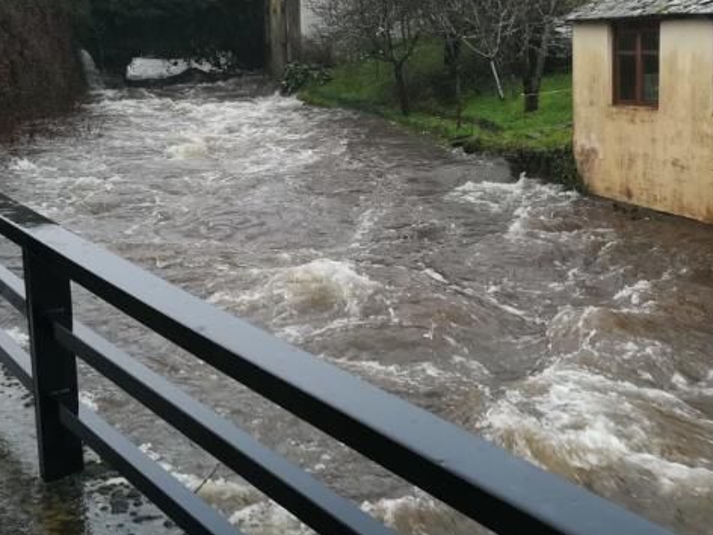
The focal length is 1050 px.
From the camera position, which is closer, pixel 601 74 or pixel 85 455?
pixel 85 455

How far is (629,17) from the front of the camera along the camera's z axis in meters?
16.1

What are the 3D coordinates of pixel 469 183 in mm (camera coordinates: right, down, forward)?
(2060, -1533, 19047)

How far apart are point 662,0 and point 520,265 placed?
5.28 metres

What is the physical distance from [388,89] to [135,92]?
10717mm

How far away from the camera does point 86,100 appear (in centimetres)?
3195

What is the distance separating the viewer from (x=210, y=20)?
41066mm

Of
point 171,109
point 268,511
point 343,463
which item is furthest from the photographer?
point 171,109

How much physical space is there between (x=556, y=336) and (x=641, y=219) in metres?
5.87

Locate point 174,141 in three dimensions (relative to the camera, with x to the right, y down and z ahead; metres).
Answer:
(-4.05, -2.85, 23.86)

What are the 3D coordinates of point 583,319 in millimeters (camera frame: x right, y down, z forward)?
(2448, 562, 11204)

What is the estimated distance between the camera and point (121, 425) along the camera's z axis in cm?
795

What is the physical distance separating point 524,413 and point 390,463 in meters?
7.22

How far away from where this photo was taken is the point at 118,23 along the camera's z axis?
129ft

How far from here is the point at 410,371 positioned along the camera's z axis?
9728 millimetres

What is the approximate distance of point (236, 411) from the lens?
8.50 m

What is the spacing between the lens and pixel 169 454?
737 centimetres

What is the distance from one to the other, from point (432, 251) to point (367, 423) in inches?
505

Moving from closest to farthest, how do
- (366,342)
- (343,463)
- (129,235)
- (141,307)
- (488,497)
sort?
1. (488,497)
2. (141,307)
3. (343,463)
4. (366,342)
5. (129,235)

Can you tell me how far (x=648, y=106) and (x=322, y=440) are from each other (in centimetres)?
1012

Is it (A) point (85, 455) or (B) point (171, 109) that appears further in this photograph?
(B) point (171, 109)

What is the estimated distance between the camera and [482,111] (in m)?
26.1

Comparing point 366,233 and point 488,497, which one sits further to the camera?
point 366,233
